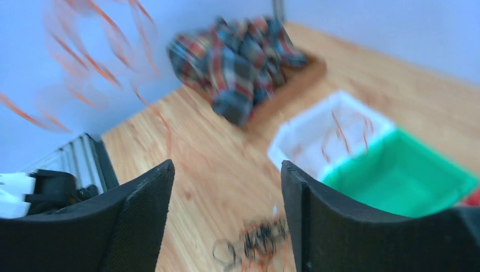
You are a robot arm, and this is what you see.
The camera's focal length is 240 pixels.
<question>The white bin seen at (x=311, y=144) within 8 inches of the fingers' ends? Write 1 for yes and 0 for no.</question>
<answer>0</answer>
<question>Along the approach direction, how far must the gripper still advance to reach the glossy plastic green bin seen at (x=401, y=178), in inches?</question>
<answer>Close to 5 inches.</answer>
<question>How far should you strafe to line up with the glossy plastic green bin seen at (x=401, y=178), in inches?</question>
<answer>Roughly 11 inches to the right for the glossy plastic green bin seen at (x=401, y=178).</answer>
